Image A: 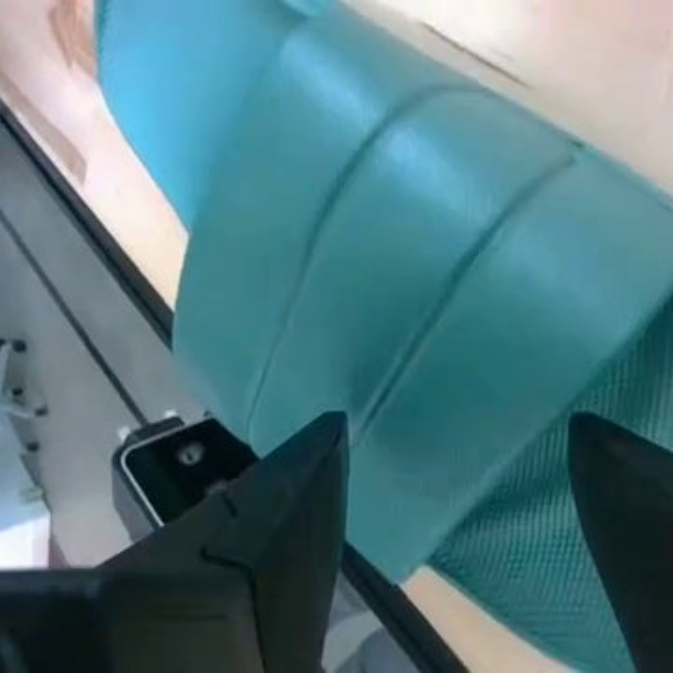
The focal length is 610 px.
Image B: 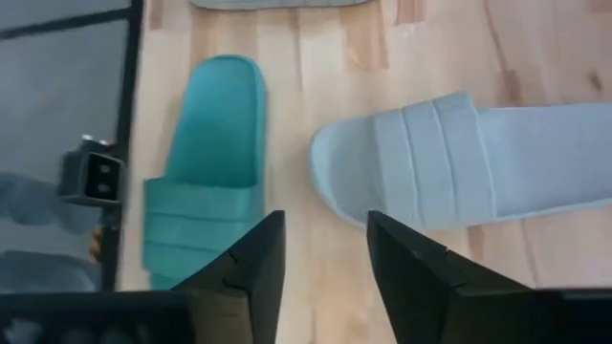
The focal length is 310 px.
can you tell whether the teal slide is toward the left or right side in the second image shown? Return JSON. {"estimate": "left"}
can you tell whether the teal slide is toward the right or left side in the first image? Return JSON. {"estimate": "right"}
